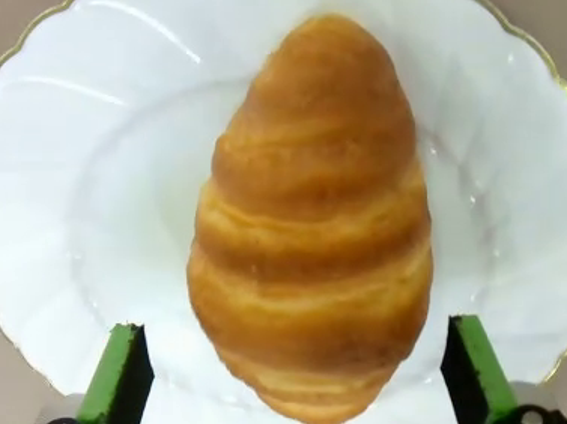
1. Could you tell me whether the bread would fit into a gap 3 cm wide? Answer yes or no.
no
2. Depth check: which is nearer the camera, the bread or the white plate?
The bread is in front.
